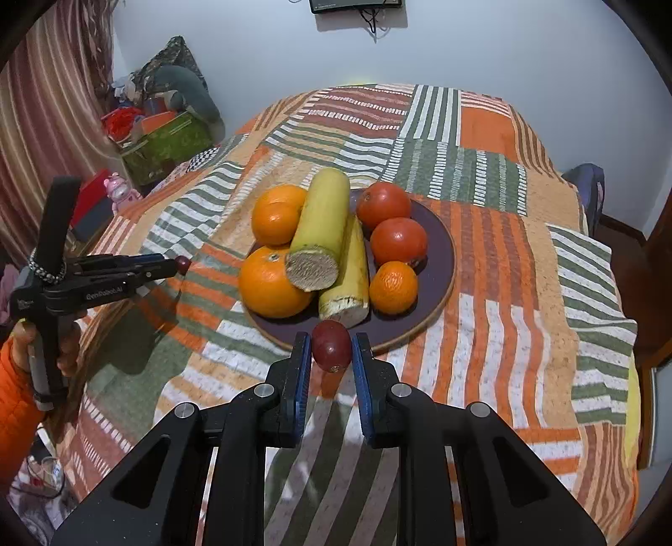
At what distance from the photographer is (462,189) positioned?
1.026 ft

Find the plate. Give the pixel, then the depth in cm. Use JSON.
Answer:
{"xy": [437, 234], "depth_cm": 21.4}

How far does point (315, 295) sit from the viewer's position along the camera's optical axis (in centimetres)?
19.8

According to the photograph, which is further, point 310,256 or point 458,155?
point 458,155

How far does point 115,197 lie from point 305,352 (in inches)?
40.00

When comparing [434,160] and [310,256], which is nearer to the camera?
[310,256]

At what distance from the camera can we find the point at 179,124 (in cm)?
112.4

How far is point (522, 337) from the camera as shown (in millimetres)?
146

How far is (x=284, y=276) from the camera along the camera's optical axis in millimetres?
181

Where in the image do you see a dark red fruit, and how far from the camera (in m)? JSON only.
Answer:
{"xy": [331, 345], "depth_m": 0.118}

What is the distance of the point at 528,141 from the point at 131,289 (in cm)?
64.8

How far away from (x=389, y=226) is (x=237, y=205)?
0.626 feet

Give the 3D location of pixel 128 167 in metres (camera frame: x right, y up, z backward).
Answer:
(-1.262, 0.698, -1.161)

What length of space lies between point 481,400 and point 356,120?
0.459 m

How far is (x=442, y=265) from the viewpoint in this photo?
0.632ft

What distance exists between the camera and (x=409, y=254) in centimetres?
18.7

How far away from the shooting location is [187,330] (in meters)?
0.208

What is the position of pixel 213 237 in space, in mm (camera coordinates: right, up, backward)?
(-129, 45, -267)

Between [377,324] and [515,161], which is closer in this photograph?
[377,324]
